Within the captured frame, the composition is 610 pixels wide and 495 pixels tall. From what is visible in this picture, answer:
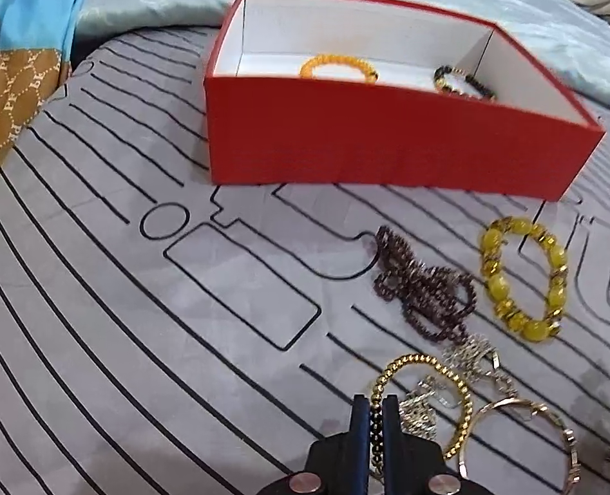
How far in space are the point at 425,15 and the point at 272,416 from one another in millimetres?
337

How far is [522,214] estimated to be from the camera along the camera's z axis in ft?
0.731

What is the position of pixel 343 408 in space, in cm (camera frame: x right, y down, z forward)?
(1.4, 6.3, 14.6)

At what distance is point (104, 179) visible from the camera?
212 mm

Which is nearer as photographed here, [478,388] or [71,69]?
[478,388]

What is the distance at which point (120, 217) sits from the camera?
19.5 centimetres

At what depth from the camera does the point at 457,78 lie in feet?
1.098

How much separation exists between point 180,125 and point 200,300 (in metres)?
0.136

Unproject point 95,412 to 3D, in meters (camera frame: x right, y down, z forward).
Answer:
(-0.088, 0.062, 0.134)

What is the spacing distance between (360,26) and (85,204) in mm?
261

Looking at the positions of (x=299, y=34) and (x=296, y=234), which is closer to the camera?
(x=296, y=234)

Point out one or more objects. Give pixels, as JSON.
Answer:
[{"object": "yellow bead bracelet", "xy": [523, 277]}, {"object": "dark bead bracelet", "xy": [462, 80]}, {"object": "gold bead chain", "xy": [467, 407]}, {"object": "thin gold bangle", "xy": [523, 452]}, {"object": "orange bead bracelet", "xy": [339, 68]}, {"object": "dark red bead strand", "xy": [427, 286]}]

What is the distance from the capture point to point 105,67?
12.00 inches

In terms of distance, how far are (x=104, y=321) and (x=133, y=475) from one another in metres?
0.067

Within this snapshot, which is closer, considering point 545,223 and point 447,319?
point 447,319

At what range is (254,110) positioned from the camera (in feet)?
0.585

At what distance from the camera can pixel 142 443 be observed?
130 mm

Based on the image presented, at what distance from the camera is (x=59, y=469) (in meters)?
0.118
